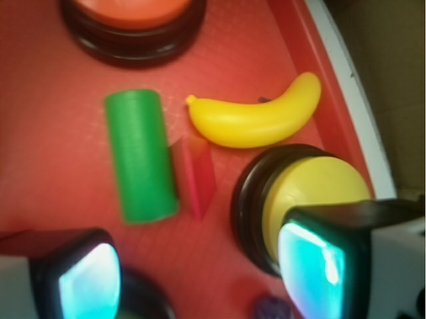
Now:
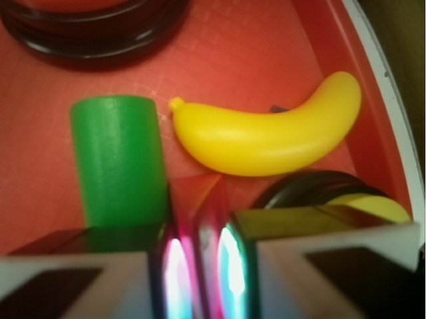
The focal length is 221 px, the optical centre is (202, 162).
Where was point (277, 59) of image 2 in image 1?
[264, 63]
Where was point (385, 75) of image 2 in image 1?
[351, 76]
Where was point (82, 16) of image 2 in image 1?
[135, 32]
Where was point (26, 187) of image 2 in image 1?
[85, 148]
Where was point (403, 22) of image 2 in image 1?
[369, 32]
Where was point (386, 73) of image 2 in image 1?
[352, 74]
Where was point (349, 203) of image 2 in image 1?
[309, 160]
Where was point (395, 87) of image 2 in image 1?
[360, 85]
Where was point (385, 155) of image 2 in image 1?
[343, 134]
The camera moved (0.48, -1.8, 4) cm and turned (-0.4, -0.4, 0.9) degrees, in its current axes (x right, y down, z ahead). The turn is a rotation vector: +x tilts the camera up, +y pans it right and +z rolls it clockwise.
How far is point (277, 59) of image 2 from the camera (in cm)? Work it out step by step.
Match in image 1: (264, 63)
Lens distortion: small
Corrected for the turn = (264, 63) rotated by (0.4, 0.4, -0.9) degrees = (264, 60)
Parallax in x = 264 - 277 = -13 px
Pixels from centre = 264 - 202 = 62 px
Depth = (focal length * move right - pixels from centre * move ahead) / parallax = (221 * 0.48 - 62 * 4) / (-13) = (106.08 - 248) / (-13) = -141.92 / (-13) = 10.9 cm
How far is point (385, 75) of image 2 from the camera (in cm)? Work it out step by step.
Match in image 1: (351, 76)
Lens distortion: too large to triangulate
Depth by eye ≈ 12.9 cm
